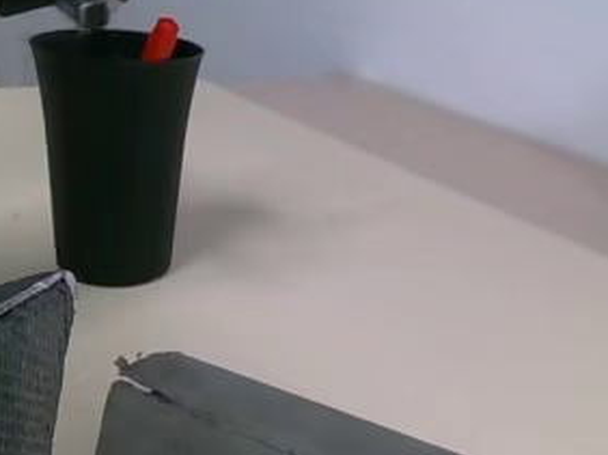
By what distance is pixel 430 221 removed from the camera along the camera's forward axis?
556 millimetres

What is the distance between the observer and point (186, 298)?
0.41 m

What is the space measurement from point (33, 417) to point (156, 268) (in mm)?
347

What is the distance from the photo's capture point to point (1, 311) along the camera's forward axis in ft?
0.26

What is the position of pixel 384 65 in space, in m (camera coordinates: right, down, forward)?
(0.087, -0.171, 0.910)

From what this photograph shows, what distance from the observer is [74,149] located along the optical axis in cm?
38.7

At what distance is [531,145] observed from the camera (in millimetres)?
763

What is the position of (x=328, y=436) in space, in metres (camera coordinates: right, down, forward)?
(0.008, 0.065, 0.261)

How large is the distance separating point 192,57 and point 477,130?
452 millimetres

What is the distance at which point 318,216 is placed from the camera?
53.9cm

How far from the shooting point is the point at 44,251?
0.45m

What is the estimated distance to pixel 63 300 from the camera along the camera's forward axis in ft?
0.31

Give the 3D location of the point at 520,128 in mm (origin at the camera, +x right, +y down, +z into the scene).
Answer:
(202, -92, 794)

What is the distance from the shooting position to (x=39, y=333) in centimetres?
8.7
